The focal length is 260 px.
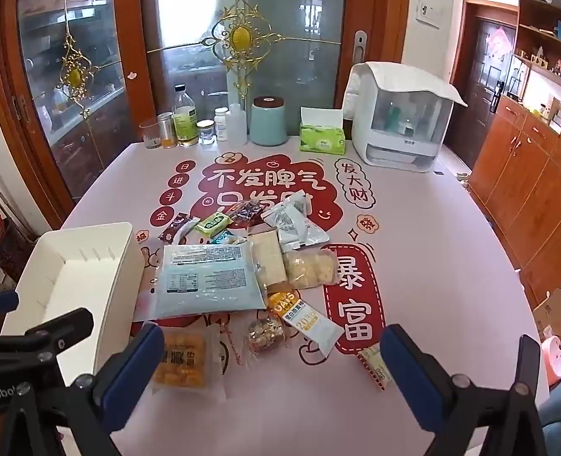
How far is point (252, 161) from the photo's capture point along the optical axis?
687 mm

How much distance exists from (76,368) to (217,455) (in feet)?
0.866

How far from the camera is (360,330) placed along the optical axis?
1.175 feet

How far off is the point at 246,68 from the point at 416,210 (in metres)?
0.637

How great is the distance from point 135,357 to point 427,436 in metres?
0.395

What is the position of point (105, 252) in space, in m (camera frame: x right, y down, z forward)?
(-0.339, 0.041, 0.413)

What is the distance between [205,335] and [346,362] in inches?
8.07

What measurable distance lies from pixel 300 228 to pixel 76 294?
1.467 feet

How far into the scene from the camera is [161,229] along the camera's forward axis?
493 millimetres

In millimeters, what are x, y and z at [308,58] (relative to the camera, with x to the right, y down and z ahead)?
(91, -528, 670)

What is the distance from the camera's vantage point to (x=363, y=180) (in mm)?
644

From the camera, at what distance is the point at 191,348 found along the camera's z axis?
11.46 inches

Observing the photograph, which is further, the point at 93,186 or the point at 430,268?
the point at 93,186

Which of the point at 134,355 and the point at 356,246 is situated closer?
the point at 134,355

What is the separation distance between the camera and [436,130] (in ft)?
1.974

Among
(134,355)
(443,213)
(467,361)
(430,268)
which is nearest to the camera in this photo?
(134,355)

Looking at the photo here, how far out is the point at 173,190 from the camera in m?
0.590

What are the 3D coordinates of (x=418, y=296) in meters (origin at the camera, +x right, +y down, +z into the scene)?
(0.249, 0.118, 0.402)

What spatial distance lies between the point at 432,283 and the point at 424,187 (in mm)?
339

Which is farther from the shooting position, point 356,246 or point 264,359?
point 356,246

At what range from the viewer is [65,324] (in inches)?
3.72

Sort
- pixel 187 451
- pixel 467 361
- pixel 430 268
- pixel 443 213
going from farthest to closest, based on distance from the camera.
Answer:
pixel 443 213 > pixel 430 268 > pixel 467 361 > pixel 187 451

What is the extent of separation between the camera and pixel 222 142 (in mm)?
774
